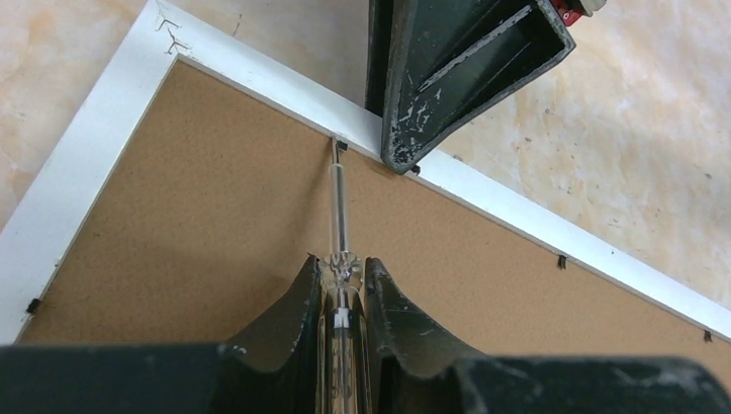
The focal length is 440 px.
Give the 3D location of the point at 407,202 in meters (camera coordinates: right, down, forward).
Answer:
(0.019, -0.002, 0.195)

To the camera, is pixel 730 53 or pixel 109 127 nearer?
pixel 109 127

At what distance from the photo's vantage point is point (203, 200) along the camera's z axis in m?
0.153

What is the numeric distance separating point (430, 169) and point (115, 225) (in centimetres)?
12.9

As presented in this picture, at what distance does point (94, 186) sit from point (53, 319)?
0.042 meters

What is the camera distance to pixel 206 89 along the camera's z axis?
0.164 m

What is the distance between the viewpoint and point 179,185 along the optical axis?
0.151 m

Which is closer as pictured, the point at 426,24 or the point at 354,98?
the point at 426,24

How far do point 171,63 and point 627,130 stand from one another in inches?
11.90

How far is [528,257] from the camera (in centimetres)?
22.0

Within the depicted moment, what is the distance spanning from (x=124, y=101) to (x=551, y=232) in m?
0.200

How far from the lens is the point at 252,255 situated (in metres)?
0.157

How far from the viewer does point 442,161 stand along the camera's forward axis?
204 millimetres

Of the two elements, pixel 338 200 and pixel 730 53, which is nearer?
pixel 338 200

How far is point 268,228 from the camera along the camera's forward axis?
16.2 centimetres

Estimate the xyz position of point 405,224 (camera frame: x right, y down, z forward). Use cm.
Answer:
(1.7, 0.8, 19.2)

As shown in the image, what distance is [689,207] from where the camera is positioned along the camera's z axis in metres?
0.329
